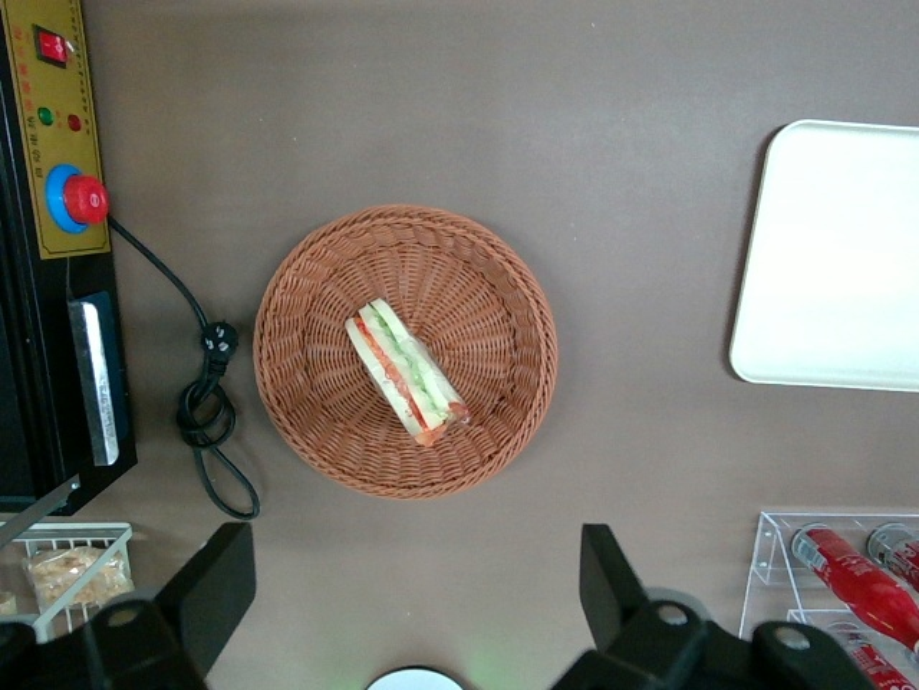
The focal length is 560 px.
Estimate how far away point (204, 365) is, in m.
0.577
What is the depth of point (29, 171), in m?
0.441
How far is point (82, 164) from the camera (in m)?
0.507
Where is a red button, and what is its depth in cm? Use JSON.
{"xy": [88, 200], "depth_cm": 49.5}
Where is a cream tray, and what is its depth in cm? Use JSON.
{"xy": [847, 259], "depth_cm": 57.2}
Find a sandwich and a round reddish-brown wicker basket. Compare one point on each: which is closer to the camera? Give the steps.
Sandwich: pixel (407, 371), depth ≈ 50.4 cm
Round reddish-brown wicker basket: pixel (309, 417), depth ≈ 57.9 cm
Depths: 50.4 < 57.9
Closer: sandwich
